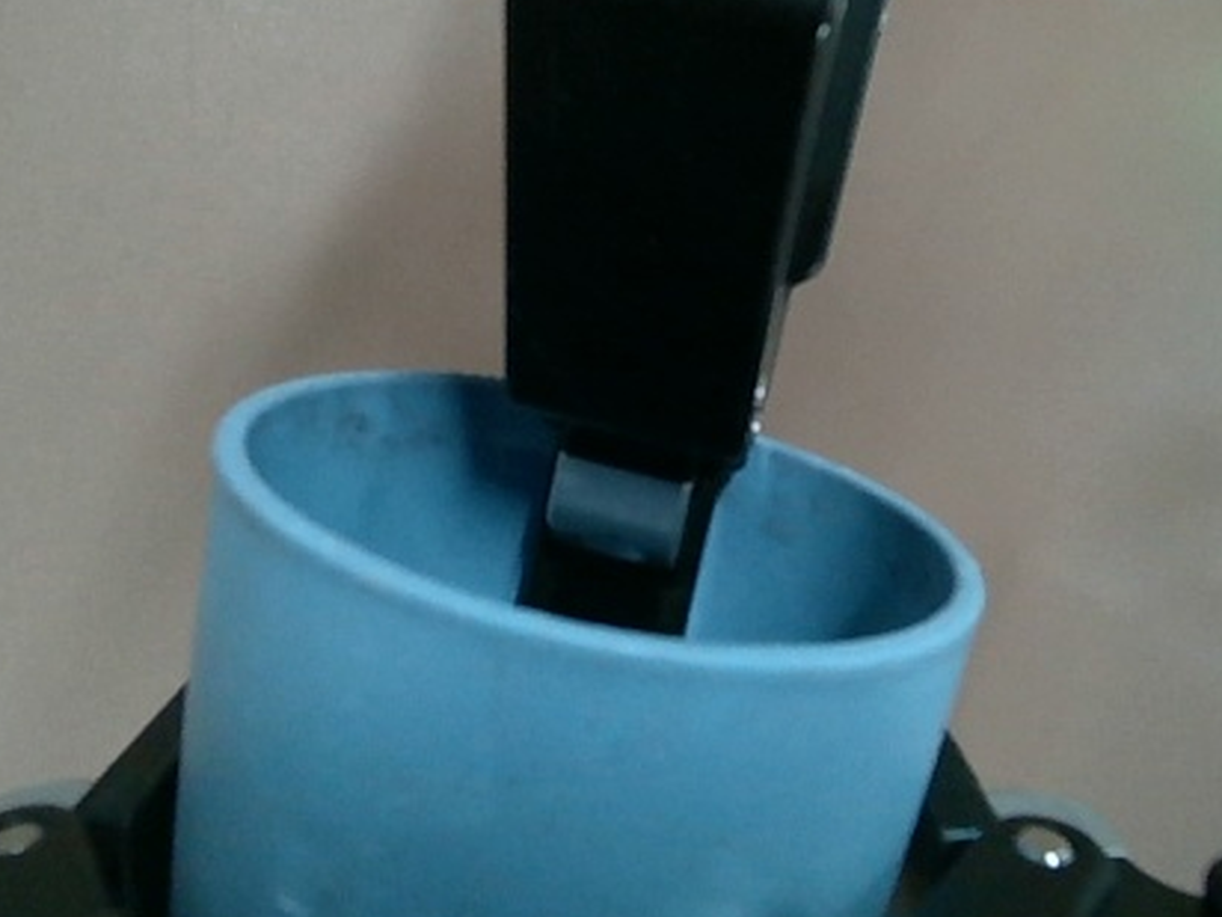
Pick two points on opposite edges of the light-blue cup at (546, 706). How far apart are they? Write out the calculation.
Actual span ~ 7.0 cm
Endpoints: (191, 678), (939, 739)
Apparent span = sqrt((939 - 191)**2 + (739 - 678)**2) = 750 px
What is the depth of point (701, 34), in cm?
10.7
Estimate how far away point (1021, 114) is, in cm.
57.3
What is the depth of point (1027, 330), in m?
0.565
